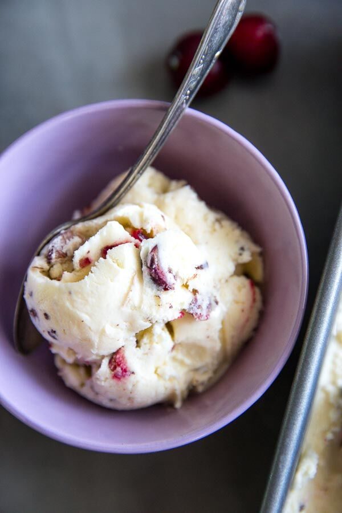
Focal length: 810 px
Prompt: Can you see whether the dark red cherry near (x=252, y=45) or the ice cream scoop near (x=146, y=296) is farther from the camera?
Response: the dark red cherry

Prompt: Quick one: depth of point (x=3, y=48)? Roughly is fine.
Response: 319 mm

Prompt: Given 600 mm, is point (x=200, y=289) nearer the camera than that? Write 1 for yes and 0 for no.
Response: 1

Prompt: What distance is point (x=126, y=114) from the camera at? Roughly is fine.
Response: 273 mm

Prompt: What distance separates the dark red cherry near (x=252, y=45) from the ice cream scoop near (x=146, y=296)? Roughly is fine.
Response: 114 mm

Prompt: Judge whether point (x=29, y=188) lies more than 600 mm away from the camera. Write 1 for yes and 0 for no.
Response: 0

